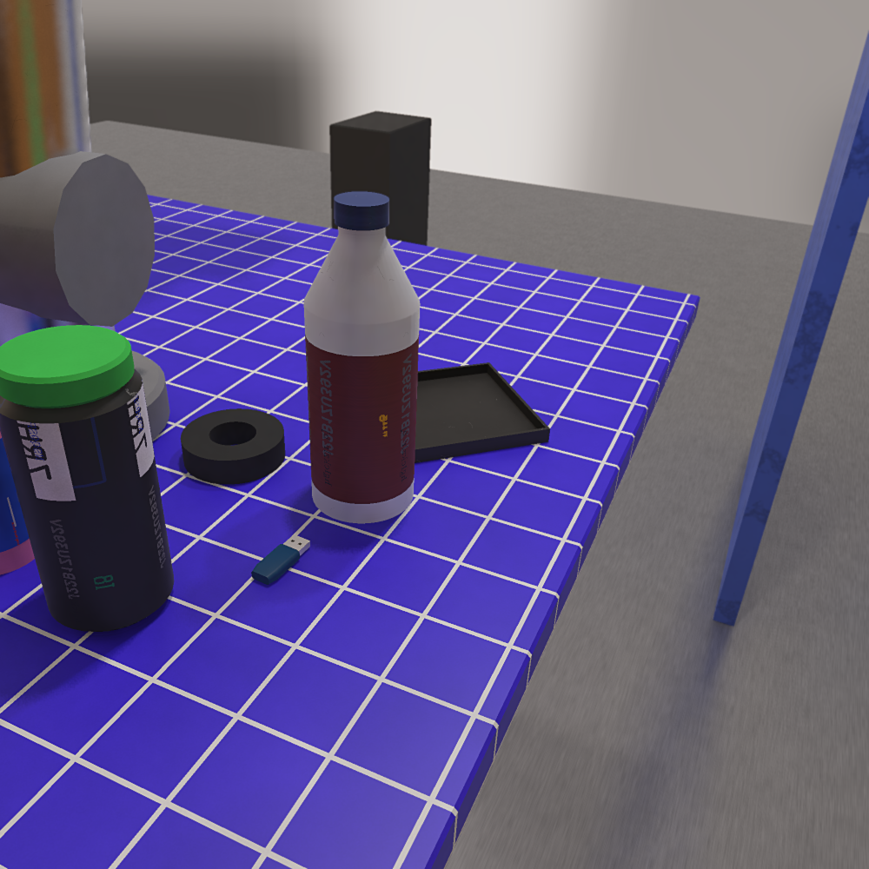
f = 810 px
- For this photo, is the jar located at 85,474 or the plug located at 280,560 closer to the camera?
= jar
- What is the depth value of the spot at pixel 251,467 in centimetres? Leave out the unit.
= 54.2
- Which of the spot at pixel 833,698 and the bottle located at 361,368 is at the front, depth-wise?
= bottle located at 361,368
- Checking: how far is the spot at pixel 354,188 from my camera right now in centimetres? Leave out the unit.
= 238.7
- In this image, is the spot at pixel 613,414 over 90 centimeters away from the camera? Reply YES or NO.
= NO.
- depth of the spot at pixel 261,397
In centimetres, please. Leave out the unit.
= 64.7
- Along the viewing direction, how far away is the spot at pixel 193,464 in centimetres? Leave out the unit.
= 54.3
